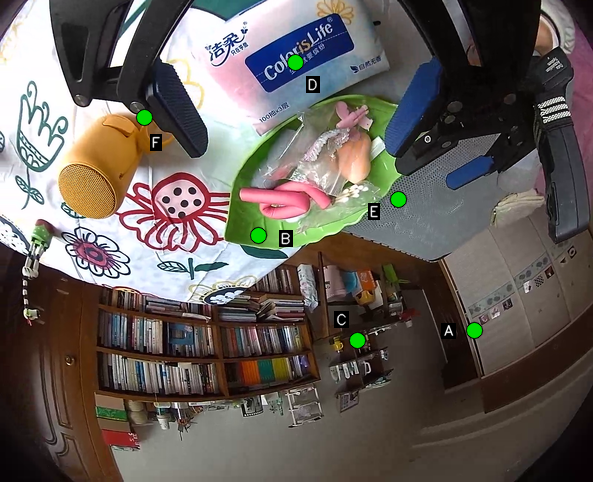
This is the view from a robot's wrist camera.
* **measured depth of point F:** 7 inches
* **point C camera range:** 83 inches
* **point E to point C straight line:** 72 inches
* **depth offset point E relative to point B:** 24 inches
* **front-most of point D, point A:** point D
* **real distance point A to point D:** 133 inches
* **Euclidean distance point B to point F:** 8 inches
